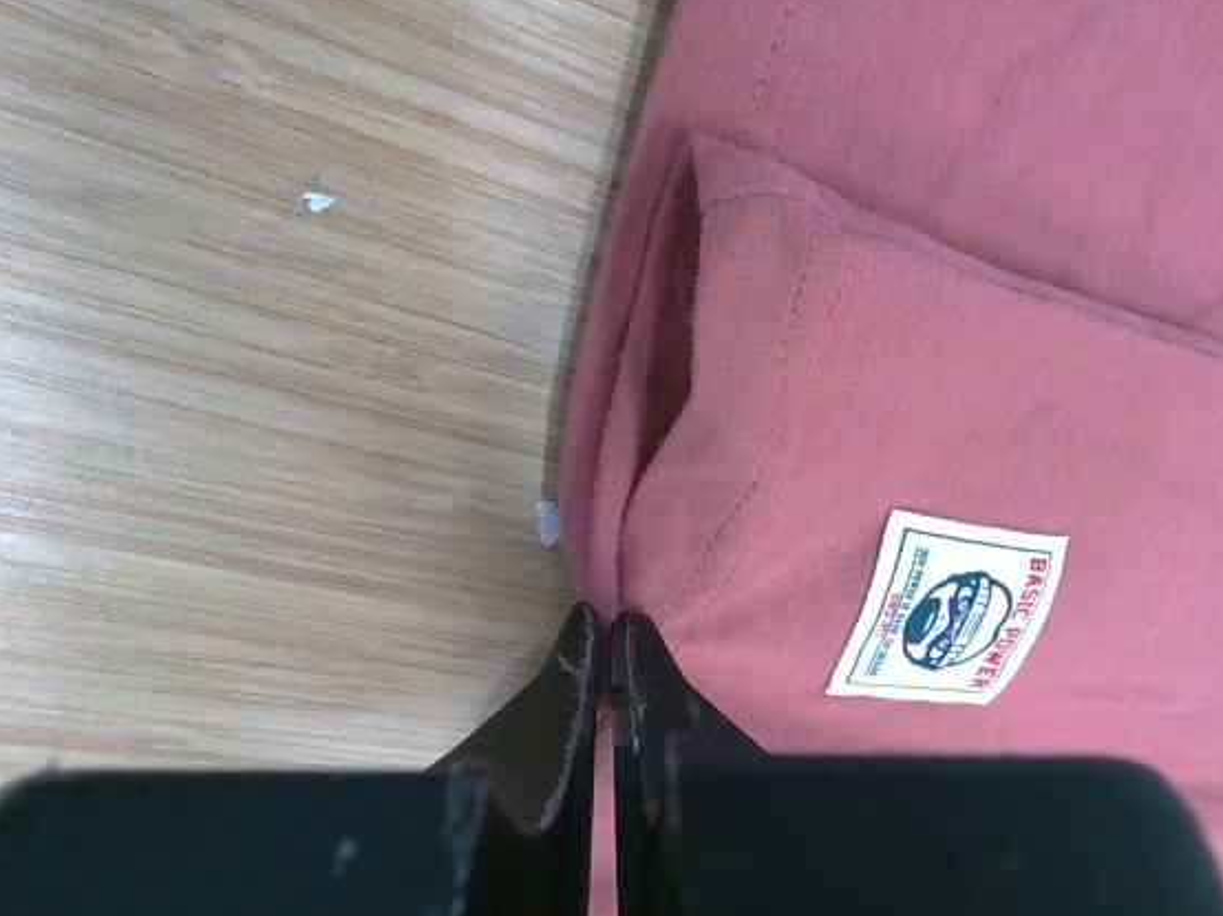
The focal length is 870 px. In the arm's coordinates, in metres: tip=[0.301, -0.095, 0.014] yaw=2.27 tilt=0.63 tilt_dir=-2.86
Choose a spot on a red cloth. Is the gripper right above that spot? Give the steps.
Red cloth: at (798, 371)
Where the gripper would land: (608, 622)
Offset right in the image ≈ 0.031 m
Offset up in the image ≈ 0.043 m
Image right, in the arm's axes = (cos(yaw), sin(yaw)) = (cos(2.27), sin(2.27)) = (-0.644, 0.765)
Image up, in the arm's axes = (-sin(yaw), cos(yaw)) = (-0.765, -0.644)
Move = offset right × image right + offset up × image up = 0.031 × (-0.644, 0.765) + 0.043 × (-0.765, -0.644) = (-0.053, -0.004) m
Goal = tip + move = (0.301, -0.095) + (-0.053, -0.004) = (0.248, -0.099) m
Length of the move = √((-0.053)² + (-0.004)²) = 0.053 m
Lined up (within 0.02 m)? 0.053 ≥ 0.02, so no
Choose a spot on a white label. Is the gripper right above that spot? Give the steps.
White label: at (961, 594)
Where the gripper would land: (608, 622)
Offset right in the image ≈ 0.069 m
Offset up in the image ≈ -0.002 m
Image right, in the arm's axes = (cos(yaw), sin(yaw)) = (cos(2.27), sin(2.27)) = (-0.644, 0.765)
Image up, in the arm's axes = (-sin(yaw), cos(yaw)) = (-0.765, -0.644)
Move = offset right × image right + offset up × image up = 0.069 × (-0.644, 0.765) + (-0.002) × (-0.765, -0.644) = (-0.043, 0.054) m
Goal = tip + move = (0.301, -0.095) + (-0.043, 0.054) = (0.258, -0.041) m
Length of the move = √((-0.043)² + 0.054²) = 0.069 m
Lined up (within 0.02 m)? 0.069 ≥ 0.02, so no
